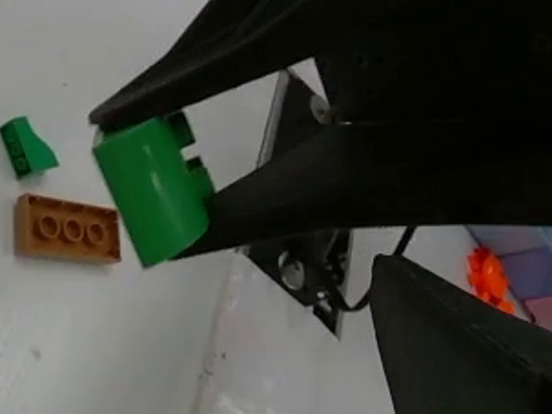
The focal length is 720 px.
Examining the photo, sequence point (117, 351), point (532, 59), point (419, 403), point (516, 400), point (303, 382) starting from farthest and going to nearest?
point (303, 382)
point (117, 351)
point (532, 59)
point (419, 403)
point (516, 400)

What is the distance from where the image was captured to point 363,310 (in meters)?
0.617

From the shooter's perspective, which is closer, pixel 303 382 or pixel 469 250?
pixel 303 382

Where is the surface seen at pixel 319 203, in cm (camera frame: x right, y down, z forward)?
(1.0, -0.1, 17.8)

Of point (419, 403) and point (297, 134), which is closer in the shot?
point (419, 403)

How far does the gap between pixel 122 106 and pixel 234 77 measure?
0.089ft

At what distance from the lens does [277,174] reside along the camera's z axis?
200mm

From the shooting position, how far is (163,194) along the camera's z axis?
6.45 inches

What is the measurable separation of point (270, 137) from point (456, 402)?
478mm

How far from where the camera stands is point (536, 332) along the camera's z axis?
4.08 inches

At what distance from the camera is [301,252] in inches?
21.97

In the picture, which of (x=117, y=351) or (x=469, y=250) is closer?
(x=117, y=351)

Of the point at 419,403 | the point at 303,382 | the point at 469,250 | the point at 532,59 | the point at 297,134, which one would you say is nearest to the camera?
the point at 419,403

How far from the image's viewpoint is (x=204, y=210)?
0.587 feet

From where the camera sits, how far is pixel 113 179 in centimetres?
16.1

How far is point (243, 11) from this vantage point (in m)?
0.194

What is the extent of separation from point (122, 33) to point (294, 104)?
18.6 centimetres

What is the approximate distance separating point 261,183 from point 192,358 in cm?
26.9

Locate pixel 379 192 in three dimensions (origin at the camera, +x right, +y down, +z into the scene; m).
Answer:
(0.024, -0.004, 0.175)

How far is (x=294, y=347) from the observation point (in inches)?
20.62

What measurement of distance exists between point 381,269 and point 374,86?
79 mm

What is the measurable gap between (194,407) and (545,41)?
12.86 inches

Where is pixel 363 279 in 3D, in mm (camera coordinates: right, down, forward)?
(74, 63, 636)
